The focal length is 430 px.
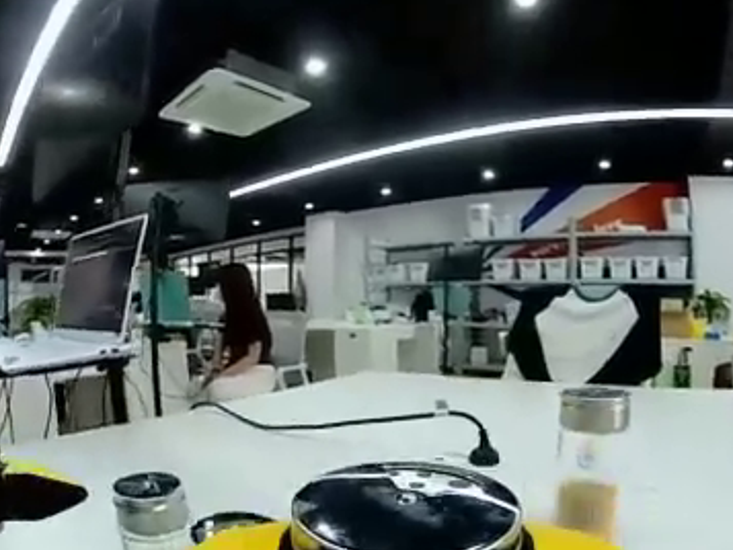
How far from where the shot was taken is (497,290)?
206.66 inches

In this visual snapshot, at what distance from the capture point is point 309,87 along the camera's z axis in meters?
3.56

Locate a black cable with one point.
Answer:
[368, 421]

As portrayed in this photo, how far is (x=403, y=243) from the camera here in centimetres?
588.8

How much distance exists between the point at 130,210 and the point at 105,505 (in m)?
1.99

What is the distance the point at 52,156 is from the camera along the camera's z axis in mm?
797

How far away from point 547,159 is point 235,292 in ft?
14.04

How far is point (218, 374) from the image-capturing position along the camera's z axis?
2199 millimetres

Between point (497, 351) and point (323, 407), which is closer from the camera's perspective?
point (323, 407)

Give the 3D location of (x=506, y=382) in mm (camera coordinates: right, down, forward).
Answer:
(339, 259, 994)

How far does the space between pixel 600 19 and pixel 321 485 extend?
331.7cm

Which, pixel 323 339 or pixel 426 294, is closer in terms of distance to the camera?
pixel 323 339

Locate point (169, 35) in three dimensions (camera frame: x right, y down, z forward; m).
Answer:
(-1.442, -1.765, 2.566)

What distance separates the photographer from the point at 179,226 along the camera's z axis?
6.526ft

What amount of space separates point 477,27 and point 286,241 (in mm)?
4021

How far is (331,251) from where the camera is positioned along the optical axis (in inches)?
226.23

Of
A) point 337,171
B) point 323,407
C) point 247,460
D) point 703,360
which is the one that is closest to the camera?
point 247,460

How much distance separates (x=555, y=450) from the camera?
1.593 ft
